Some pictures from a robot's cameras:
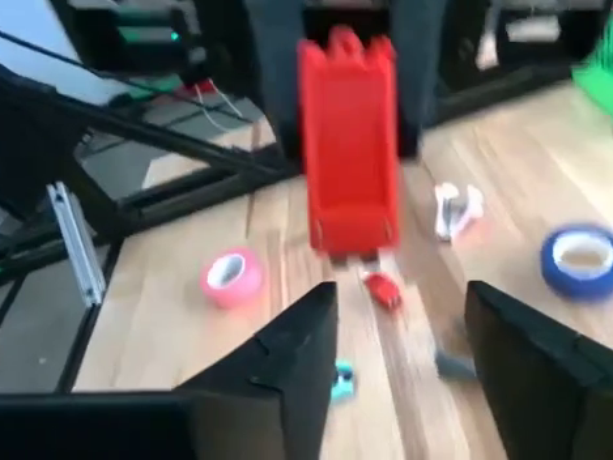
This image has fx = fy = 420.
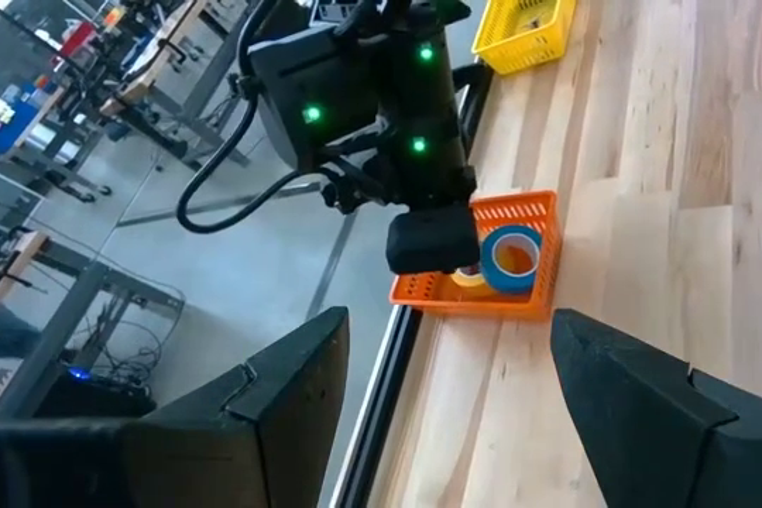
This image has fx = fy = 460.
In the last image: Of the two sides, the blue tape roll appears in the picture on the right.
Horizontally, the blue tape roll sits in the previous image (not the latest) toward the right.
